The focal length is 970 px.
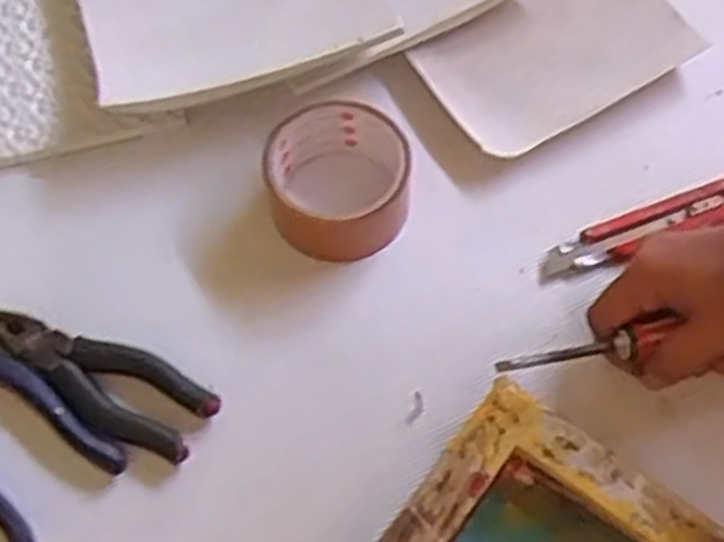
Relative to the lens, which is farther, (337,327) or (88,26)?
(88,26)

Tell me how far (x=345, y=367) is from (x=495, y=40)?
24.9cm

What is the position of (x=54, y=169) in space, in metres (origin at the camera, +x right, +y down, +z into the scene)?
(-0.190, -0.064, 0.627)

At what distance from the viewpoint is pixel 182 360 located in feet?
1.880

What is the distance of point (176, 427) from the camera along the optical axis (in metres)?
0.556

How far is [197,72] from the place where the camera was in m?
0.618

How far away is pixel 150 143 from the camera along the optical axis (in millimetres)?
642

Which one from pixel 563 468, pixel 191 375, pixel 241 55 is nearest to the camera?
pixel 563 468

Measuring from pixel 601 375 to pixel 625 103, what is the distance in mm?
191

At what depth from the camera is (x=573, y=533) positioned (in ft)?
1.757

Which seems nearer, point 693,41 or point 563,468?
point 563,468

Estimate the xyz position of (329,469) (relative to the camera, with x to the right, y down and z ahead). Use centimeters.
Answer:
(-1.7, 11.2, 55.6)

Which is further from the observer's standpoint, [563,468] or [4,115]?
[4,115]

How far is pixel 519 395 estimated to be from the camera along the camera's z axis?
1.745 ft

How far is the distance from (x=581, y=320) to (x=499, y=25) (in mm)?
215

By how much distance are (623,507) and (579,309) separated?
13.0 centimetres

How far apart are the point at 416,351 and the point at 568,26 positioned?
0.254 m

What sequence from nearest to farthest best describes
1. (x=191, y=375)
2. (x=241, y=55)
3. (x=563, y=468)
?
(x=563, y=468), (x=191, y=375), (x=241, y=55)

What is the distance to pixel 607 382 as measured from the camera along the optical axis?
56.8 cm

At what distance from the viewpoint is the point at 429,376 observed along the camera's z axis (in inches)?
22.74

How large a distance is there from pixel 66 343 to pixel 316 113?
0.651 feet

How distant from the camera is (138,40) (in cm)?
63.8

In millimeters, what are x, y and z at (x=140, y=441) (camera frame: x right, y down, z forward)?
(-120, 93, 553)
